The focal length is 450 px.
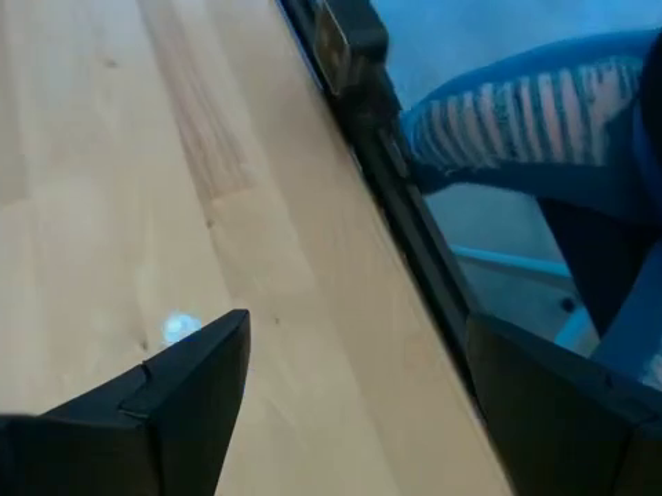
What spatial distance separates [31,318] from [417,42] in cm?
148.7

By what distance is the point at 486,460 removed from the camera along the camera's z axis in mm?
215

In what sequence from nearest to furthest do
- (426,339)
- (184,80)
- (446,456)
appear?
(446,456) < (426,339) < (184,80)

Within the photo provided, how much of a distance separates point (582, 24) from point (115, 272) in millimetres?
1787

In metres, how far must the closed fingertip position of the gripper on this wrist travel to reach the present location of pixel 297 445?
0.13

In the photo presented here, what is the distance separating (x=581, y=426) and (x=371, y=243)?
0.19m

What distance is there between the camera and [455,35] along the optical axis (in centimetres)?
148.1

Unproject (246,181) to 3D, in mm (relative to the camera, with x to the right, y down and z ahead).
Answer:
(-52, -41, 270)

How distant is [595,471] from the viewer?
0.212 feet

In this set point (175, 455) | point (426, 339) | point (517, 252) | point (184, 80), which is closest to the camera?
point (175, 455)

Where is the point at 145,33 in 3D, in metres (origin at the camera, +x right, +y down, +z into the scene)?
(-0.133, -0.154, 0.314)

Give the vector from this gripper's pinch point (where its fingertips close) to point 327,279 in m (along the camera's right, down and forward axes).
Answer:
(-0.008, -0.003, 0.138)

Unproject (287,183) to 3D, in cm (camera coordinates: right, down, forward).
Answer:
(-2.7, -3.9, 27.0)

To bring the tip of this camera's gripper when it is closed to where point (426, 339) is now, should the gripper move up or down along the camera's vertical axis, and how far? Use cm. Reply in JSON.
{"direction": "down", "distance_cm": 2.8}

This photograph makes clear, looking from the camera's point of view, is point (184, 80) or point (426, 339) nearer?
point (426, 339)

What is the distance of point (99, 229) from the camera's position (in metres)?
0.25

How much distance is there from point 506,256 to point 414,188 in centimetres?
95.0

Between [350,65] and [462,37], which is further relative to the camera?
[462,37]

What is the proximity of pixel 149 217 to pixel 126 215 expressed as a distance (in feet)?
0.04

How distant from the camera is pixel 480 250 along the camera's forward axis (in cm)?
115.3

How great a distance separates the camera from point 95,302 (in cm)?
23.6

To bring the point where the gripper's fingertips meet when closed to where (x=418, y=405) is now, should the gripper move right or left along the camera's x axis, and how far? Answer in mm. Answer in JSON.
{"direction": "right", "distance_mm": 37}

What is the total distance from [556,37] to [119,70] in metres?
1.60

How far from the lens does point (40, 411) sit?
0.21m

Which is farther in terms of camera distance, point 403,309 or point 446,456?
point 403,309

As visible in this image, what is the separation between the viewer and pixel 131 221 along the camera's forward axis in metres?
0.26

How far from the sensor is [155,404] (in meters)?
0.06
